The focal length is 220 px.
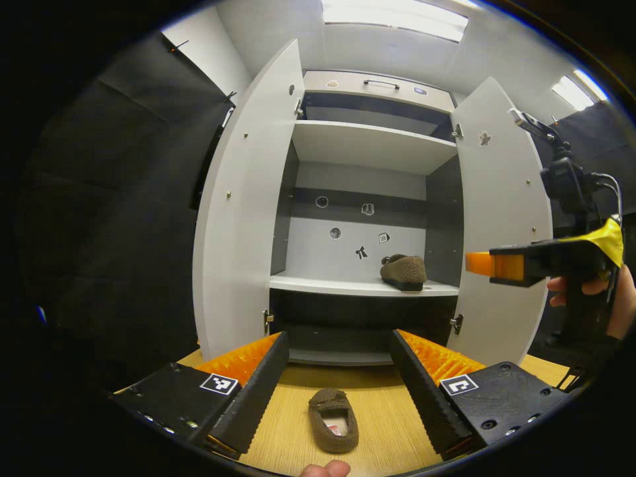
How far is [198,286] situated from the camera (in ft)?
0.639

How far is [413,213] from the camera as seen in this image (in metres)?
0.699

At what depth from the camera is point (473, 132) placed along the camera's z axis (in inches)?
14.38

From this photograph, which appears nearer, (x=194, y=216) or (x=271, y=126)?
(x=271, y=126)

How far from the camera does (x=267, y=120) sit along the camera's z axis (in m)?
0.314

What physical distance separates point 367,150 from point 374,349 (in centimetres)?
67.3

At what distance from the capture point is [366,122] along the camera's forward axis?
629 mm

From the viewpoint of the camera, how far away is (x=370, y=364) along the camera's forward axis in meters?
0.438

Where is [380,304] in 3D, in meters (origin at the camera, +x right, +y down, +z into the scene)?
(0.215, 0.265, 0.688)

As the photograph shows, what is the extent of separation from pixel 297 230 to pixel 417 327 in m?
0.574

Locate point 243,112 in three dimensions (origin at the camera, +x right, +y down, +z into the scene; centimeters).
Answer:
(-10.5, -18.6, 21.9)

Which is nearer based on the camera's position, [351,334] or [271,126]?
[271,126]

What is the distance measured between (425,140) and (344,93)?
29.0 cm

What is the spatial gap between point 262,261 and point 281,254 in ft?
0.765

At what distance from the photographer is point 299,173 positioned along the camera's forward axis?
2.351 ft

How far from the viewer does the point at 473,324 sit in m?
0.352

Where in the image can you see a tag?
(334,429)

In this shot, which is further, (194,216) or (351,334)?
(194,216)
